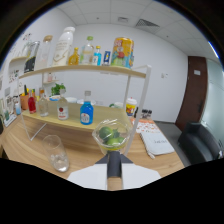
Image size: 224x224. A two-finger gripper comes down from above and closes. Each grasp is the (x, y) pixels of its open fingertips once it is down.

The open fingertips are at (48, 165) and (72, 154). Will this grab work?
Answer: No

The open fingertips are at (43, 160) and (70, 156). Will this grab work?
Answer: No

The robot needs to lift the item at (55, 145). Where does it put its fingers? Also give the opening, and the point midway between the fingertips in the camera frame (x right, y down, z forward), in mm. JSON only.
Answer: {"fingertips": [[41, 153], [66, 144]], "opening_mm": 89, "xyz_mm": [-168, 107, 194]}

